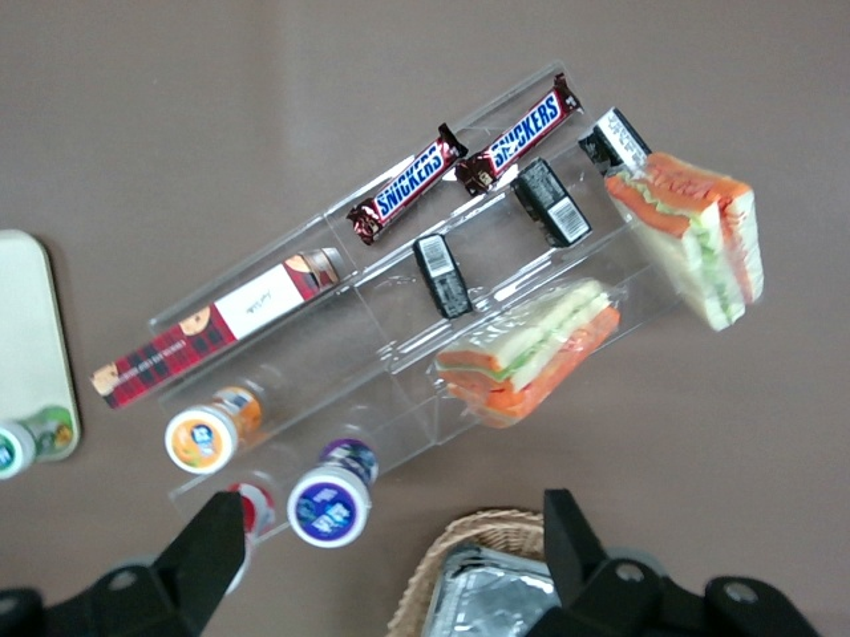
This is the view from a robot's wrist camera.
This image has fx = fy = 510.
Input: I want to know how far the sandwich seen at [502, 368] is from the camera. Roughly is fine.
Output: The camera is separated from the sandwich seen at [502, 368] by 31 centimeters.
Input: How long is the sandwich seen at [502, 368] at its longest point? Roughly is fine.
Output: Along its longest axis, the sandwich seen at [502, 368] measures 14 centimeters.
